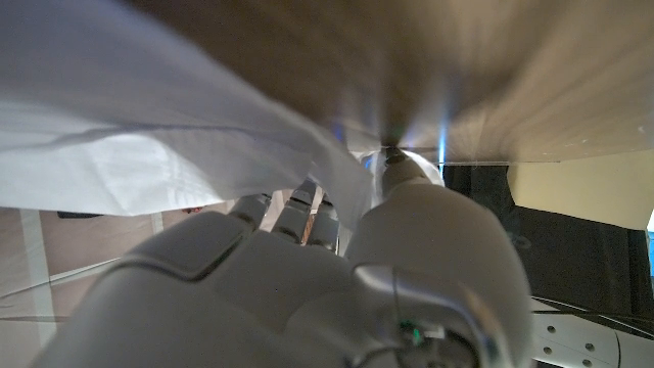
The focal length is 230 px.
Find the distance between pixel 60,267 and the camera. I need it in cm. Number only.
43.9

